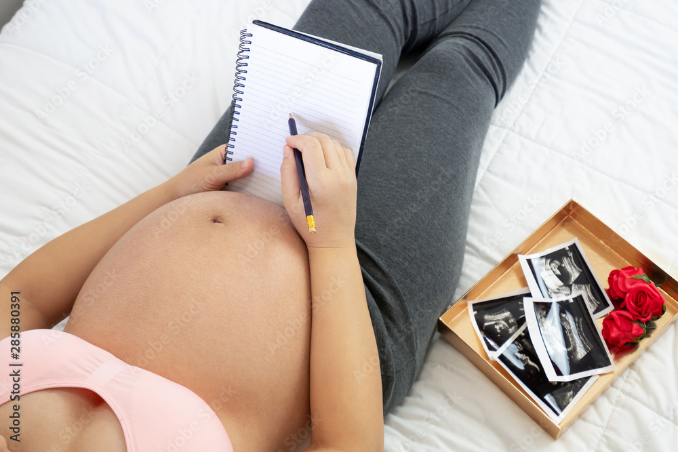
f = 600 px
The depth of the pencil near (302, 181) is 26 in.
The distance separating the spiral notebook near (297, 92) and the pencil near (302, 181) is roughly 4 in.
